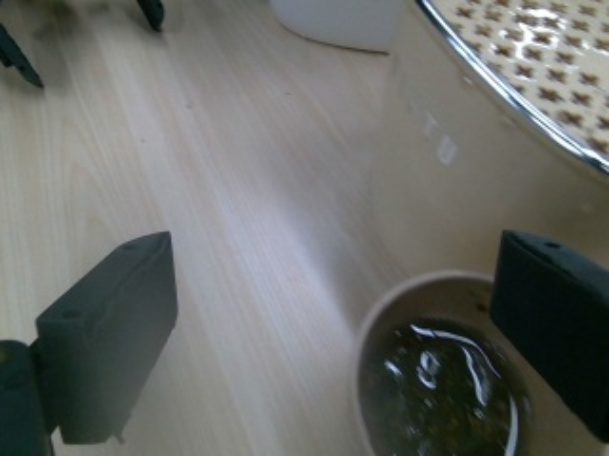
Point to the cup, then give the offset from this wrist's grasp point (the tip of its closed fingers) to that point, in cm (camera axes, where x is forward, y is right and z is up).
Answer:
(438, 390), offset (3.7, 4.1, -5.2)

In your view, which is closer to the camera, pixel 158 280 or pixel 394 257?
pixel 158 280

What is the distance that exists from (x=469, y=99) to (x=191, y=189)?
167 millimetres

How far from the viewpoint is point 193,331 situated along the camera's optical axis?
20.5cm

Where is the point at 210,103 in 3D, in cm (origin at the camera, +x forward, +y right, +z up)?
(27.8, -6.4, 8.4)

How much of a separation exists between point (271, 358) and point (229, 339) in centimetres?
2.3

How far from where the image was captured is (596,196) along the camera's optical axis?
120mm

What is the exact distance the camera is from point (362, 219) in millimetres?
238

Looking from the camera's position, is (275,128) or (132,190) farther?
(275,128)

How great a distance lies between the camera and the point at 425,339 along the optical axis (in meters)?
0.15

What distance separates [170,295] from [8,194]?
0.689ft

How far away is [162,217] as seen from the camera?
0.23m

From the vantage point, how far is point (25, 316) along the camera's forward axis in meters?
0.21

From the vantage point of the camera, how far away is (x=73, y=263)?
22.1 cm

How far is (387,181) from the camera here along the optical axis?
20.5 centimetres

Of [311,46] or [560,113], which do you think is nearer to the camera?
[560,113]

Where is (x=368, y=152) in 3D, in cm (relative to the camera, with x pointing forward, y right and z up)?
(26.1, 4.0, 4.7)

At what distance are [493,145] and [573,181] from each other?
0.081ft
